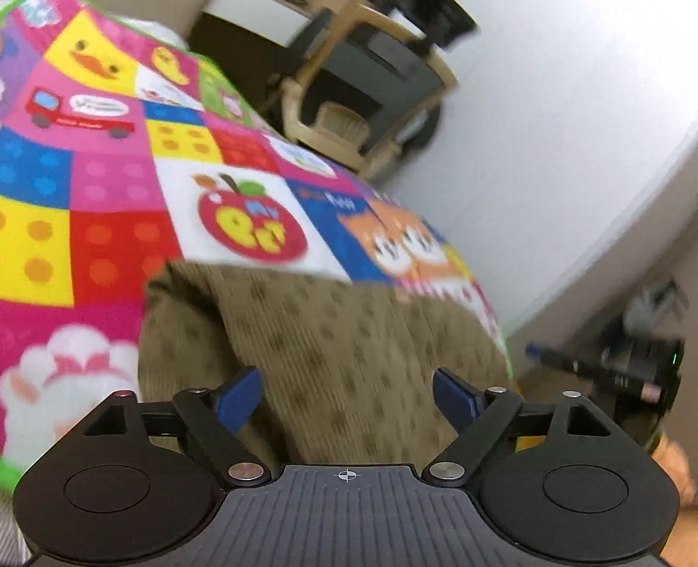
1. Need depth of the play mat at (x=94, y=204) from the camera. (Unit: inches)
8.6
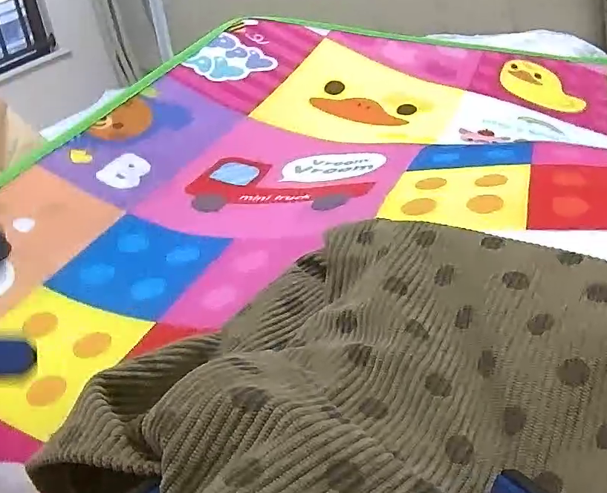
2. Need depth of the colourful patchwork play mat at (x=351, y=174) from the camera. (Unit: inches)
17.6
